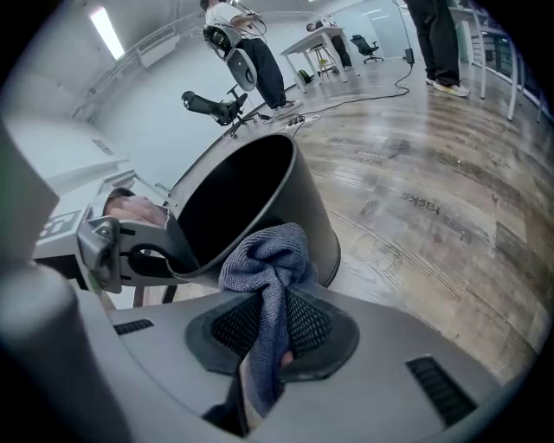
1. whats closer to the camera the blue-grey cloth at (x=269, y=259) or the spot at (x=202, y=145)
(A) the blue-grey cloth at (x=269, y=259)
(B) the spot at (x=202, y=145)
A
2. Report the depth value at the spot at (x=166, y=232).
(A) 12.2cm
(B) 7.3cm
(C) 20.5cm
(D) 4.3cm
A
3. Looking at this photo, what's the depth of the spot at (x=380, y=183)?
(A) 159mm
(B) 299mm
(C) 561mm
B
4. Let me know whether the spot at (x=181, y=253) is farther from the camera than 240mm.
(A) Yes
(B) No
B
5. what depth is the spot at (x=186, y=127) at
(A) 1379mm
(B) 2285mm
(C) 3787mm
B
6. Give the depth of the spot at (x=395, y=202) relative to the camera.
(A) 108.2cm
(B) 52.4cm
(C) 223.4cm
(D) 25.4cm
D
